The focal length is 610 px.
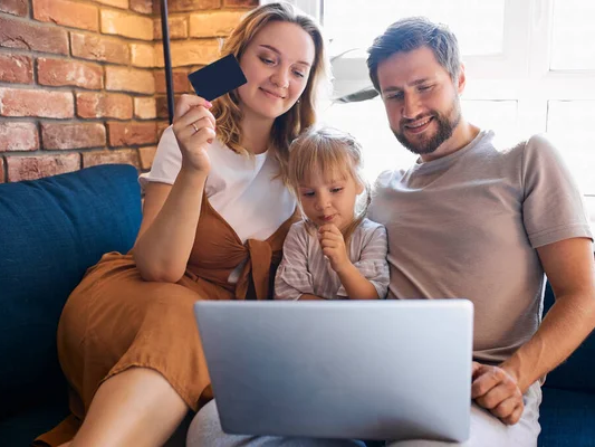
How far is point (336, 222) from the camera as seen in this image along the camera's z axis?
1430mm

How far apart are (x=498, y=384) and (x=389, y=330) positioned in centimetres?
36

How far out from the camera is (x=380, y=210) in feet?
4.79

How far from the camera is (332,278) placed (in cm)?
143

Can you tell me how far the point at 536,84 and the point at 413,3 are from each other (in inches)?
19.8

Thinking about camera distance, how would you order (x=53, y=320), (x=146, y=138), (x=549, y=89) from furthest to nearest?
(x=146, y=138) > (x=549, y=89) > (x=53, y=320)

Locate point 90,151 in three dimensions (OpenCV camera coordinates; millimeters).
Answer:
(-680, -237, 2015)

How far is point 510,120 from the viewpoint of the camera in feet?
6.64

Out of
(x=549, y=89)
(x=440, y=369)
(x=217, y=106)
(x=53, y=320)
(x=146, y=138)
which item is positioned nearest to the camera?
(x=440, y=369)

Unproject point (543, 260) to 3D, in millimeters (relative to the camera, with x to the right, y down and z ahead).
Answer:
(491, 75, 1203)

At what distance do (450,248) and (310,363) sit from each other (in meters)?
0.55

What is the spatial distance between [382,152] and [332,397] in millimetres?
1466

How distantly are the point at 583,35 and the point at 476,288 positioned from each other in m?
1.14

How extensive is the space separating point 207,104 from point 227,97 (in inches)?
14.2

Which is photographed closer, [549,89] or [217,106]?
[217,106]

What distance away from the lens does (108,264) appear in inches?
57.0

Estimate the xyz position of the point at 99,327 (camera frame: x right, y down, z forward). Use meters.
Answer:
(-0.41, 0.22, 1.26)

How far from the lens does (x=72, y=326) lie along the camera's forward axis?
4.31 feet

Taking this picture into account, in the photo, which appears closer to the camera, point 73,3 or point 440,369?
point 440,369

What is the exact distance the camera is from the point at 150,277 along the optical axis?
1347 mm

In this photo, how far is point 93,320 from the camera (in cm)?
128

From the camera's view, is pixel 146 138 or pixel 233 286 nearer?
pixel 233 286

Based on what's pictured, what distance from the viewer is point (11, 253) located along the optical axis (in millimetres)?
1297
